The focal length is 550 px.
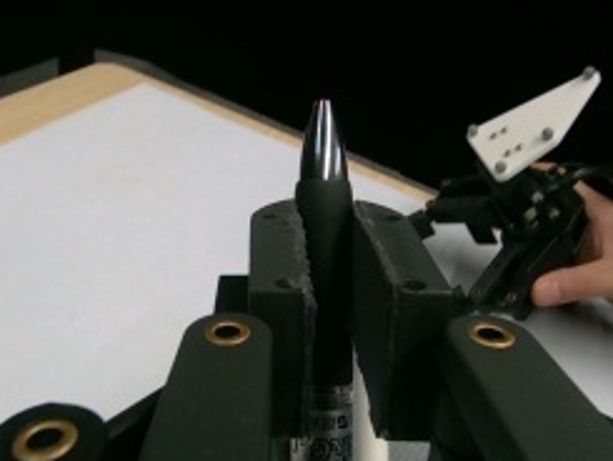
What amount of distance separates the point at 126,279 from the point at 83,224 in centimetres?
6.4

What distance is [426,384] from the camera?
0.080m

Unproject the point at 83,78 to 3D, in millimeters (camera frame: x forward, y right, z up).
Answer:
(594, -252, 171)

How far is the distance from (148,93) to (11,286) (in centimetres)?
28.9

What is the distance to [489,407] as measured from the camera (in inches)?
2.42

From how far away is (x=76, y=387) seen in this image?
286 mm

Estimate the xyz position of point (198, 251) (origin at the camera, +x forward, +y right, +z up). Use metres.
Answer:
(0.388, -0.078, -0.015)

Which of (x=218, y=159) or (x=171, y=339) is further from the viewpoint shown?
(x=218, y=159)

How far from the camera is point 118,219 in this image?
396mm

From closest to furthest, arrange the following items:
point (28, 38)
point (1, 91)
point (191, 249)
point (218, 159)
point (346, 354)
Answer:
point (346, 354) → point (191, 249) → point (218, 159) → point (28, 38) → point (1, 91)

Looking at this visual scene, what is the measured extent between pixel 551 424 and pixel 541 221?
12.44 inches

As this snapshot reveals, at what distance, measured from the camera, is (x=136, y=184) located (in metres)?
0.433

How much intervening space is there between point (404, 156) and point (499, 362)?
1283 mm

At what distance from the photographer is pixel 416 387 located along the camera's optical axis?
0.264 ft

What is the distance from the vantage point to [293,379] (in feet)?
0.261

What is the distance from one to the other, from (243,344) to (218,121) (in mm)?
491

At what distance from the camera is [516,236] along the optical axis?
0.355 metres

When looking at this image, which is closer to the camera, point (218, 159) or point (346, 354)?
point (346, 354)

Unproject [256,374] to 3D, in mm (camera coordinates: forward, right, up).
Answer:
(64, -6, -17)

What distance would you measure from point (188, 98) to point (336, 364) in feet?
1.657

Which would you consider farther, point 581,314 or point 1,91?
point 1,91

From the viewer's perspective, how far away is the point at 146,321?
0.329 metres

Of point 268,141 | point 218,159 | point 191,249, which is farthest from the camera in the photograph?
point 268,141
